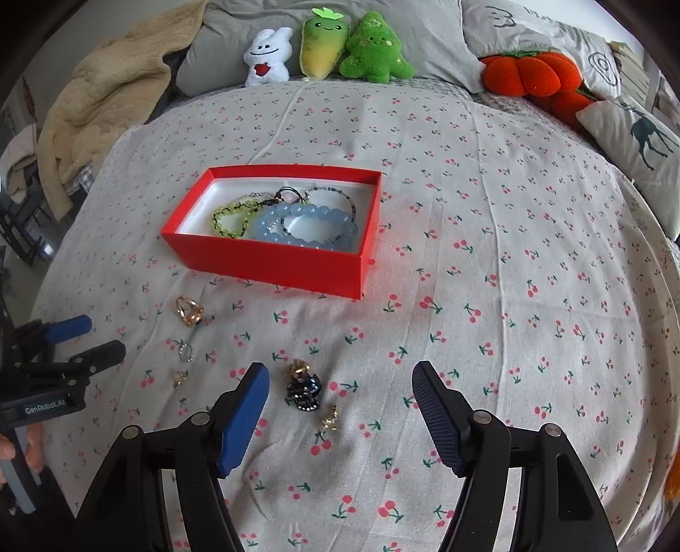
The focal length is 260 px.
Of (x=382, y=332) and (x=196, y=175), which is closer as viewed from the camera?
(x=382, y=332)

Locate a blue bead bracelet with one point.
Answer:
[306, 225]

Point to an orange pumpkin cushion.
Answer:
(531, 74)

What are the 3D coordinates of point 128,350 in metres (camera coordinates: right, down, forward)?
(-0.204, 0.049, 0.185)

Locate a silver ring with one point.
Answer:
(185, 353)

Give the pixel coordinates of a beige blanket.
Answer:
(106, 106)

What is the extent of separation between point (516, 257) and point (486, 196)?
91 millimetres

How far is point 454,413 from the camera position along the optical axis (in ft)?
0.244

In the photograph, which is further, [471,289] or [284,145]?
[284,145]

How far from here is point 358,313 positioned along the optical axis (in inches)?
7.65

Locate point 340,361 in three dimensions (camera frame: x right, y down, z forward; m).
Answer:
(-0.001, 0.043, 0.176)

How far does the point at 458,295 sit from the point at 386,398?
0.326ft

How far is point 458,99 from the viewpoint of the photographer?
0.331 meters

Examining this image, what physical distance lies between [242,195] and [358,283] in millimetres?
143

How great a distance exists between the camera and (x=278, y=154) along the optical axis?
296 millimetres

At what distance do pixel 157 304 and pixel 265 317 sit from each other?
12.0 centimetres

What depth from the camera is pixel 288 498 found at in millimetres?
127

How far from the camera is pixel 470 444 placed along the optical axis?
0.209ft

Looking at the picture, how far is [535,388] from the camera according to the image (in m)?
0.152

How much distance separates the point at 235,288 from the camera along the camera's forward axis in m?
0.214

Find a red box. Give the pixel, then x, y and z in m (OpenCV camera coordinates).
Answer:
[272,263], at (-0.051, -0.026, 0.187)

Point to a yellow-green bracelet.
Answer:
(232, 219)

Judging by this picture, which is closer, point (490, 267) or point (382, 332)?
point (382, 332)
